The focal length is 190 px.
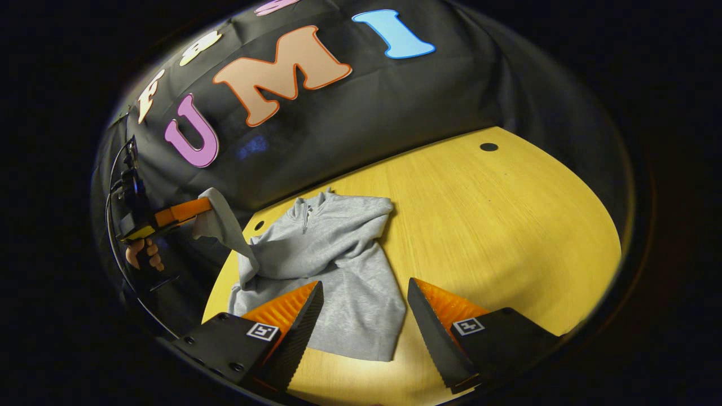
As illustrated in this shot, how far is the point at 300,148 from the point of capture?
0.55 metres

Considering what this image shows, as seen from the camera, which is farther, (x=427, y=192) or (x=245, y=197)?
(x=245, y=197)

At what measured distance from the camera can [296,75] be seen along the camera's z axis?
0.37 meters

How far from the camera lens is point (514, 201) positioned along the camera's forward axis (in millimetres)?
252

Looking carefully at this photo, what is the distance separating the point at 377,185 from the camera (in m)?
0.50

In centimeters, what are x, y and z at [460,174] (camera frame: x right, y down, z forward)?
(23.8, -9.0, 38.3)

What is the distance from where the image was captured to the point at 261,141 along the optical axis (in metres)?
0.51

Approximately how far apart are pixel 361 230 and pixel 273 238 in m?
0.35

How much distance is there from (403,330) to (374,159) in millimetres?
555

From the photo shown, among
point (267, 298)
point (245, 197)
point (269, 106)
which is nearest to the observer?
point (267, 298)

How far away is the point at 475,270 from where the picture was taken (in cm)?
21.0

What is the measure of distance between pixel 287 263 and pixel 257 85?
585 mm

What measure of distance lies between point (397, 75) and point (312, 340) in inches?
28.66

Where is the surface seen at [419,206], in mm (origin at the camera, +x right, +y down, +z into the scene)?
(123, -3, 368)

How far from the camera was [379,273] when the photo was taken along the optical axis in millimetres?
261

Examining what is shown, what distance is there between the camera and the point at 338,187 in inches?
23.35

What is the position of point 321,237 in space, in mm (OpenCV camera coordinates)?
(-76, 66, 339)

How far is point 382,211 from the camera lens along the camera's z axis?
1.166 feet

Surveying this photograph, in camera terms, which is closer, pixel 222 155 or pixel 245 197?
pixel 222 155

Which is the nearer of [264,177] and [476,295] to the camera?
[476,295]

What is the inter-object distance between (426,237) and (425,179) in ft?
0.65

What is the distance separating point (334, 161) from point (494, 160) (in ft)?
1.62

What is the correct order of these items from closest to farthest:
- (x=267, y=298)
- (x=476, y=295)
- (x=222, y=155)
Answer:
(x=476, y=295), (x=267, y=298), (x=222, y=155)
